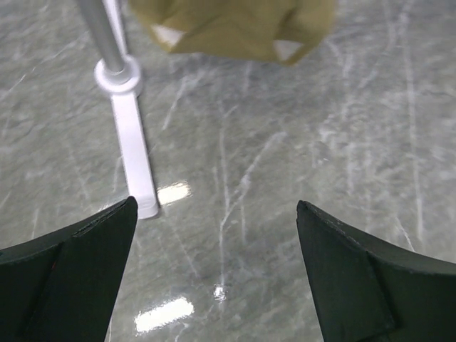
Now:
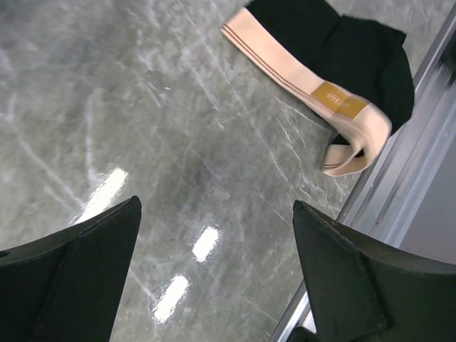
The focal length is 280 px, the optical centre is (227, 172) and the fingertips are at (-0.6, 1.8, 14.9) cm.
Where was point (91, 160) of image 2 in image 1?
[250, 170]
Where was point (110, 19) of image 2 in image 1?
[318, 98]
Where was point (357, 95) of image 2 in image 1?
out of view
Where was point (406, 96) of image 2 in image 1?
out of view
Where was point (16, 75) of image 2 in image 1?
[245, 95]
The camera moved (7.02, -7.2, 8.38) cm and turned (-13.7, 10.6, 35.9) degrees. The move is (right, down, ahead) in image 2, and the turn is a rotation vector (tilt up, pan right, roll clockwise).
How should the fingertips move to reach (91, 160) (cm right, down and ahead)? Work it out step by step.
In image 1: (250, 170)
Lens distortion: small
Corrected for the turn = (250, 170) rotated by (13.7, -10.6, -35.9) degrees = (174, 108)
Parallax in x = 174 - 91 = 83 px
Pixels from centre = 174 - 227 = -53 px
Depth = (focal length × move right - pixels from centre × move ahead) / parallax = (280 × 7.02 - (-53) × 8.38) / 83 = (1965.6 - (-444.14)) / 83 = 2409.74 / 83 = 29.0 cm
Right of the camera = (x - centre x) × depth / focal length = (91 - 227) × 29.0 / 280 = -14.1 cm
Down from the camera = (y - centre y) × depth / focal length = (160 - 172) × 29.0 / 280 = -1.2 cm
From the fingertips = (right, down, depth) - fingertips = (-14.1, -1.2, 29.0) - (-0.6, 1.8, 14.9) = (-13.5, -3.0, 14.1) cm
Is that point where the fingertips would close? no
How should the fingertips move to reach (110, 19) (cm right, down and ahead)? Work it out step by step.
In image 1: (318, 98)
Lens distortion: small
Corrected for the turn = (318, 98) rotated by (13.7, -10.6, -35.9) degrees = (187, -1)
Parallax in x = 187 - 110 = 77 px
Pixels from centre = 187 - 227 = -40 px
Depth = (focal length × move right - pixels from centre × move ahead) / parallax = (280 × 7.02 - (-40) × 8.38) / 77 = (1965.6 - (-335.2)) / 77 = 2300.8 / 77 = 29.9 cm
Right of the camera ≈ -12.6 cm
Down from the camera ≈ -16.6 cm
From the fingertips = (right, down, depth) - fingertips = (-12.6, -16.6, 29.9) - (-0.6, 1.8, 14.9) = (-12.0, -18.4, 15.0) cm
Is that point where the fingertips would close? no
